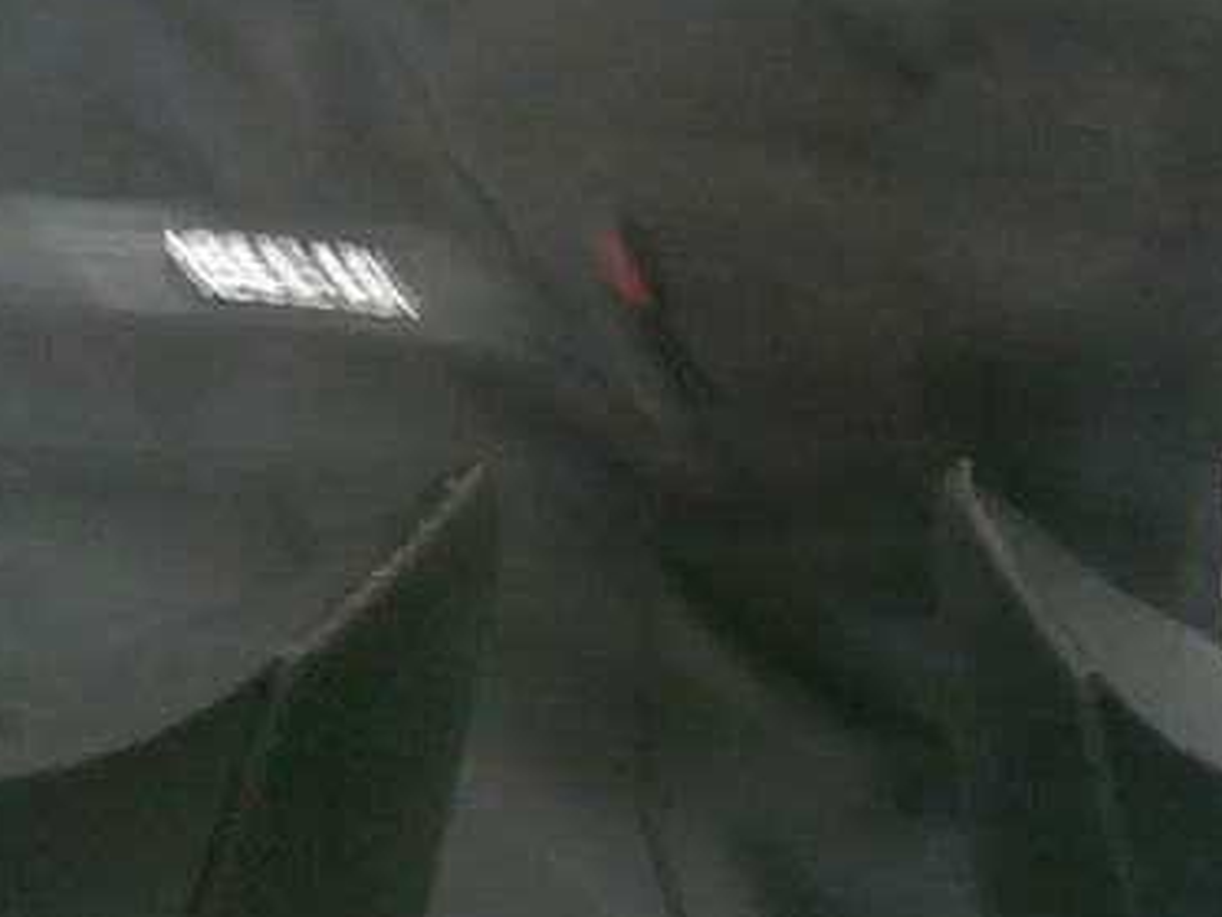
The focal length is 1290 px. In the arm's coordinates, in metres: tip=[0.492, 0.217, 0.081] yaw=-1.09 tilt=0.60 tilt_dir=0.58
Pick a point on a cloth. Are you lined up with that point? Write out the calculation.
Cloth: at (307, 41)
Spot straight below the gripper: (751, 358)
Gap right in the picture ≈ -0.069 m
Gap up in the picture ≈ 0.049 m
Picture right, in the arm's axes = (cos(yaw), sin(yaw)) = (cos(-1.09), sin(-1.09)) = (0.462, -0.887)
Picture up, in the arm's axes = (-sin(yaw), cos(yaw)) = (0.887, 0.462)
Move = gap right · picture right + gap up · picture up = -0.069 · (0.462, -0.887) + 0.049 · (0.887, 0.462) = (0.012, 0.084) m
New position = tip + move = (0.492, 0.217) + (0.012, 0.084) = (0.504, 0.301) m
Distance to move = √(0.012² + 0.084²) = 0.085 m
Lined up (within 0.02 m)? 0.085 ≥ 0.02, so no
